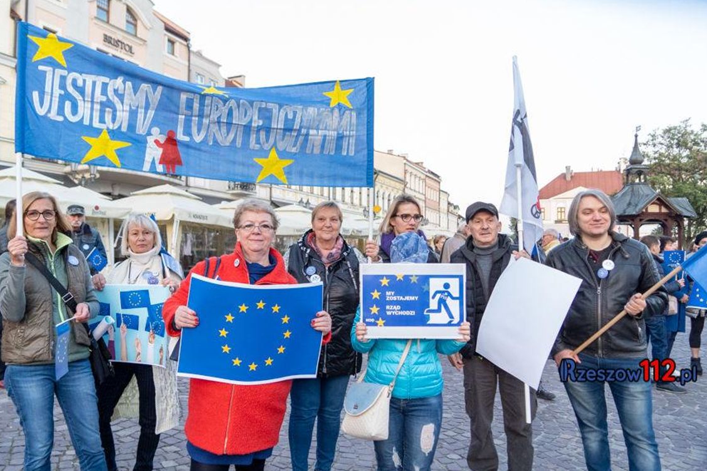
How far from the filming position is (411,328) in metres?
2.84

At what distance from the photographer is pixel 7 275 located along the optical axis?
2.78 meters

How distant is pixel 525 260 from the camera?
10.5ft

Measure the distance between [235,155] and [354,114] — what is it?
1060mm

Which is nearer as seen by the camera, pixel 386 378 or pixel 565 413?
pixel 386 378

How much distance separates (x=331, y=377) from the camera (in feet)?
11.1

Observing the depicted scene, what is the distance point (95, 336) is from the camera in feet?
10.2

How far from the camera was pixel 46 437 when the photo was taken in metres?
2.79

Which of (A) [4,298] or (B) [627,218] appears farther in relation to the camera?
(B) [627,218]

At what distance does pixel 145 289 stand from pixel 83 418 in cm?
92

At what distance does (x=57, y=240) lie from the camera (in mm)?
3033

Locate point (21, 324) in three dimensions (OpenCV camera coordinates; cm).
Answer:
(-188, 50, 280)

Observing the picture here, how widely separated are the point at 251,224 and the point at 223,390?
85 centimetres

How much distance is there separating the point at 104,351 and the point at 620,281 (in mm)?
3287

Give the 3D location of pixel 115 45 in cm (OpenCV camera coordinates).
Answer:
(-1110, -888, 2303)

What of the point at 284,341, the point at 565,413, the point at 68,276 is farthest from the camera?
the point at 565,413

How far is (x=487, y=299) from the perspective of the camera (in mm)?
3503

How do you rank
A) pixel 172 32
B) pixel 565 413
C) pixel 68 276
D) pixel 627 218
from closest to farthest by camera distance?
pixel 68 276 → pixel 565 413 → pixel 627 218 → pixel 172 32

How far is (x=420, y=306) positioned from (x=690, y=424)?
395 cm

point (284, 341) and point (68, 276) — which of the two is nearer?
point (284, 341)

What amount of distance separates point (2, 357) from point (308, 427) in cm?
187

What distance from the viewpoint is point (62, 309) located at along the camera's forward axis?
2918 mm

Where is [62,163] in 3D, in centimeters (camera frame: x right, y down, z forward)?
(-1194, -295, 2028)
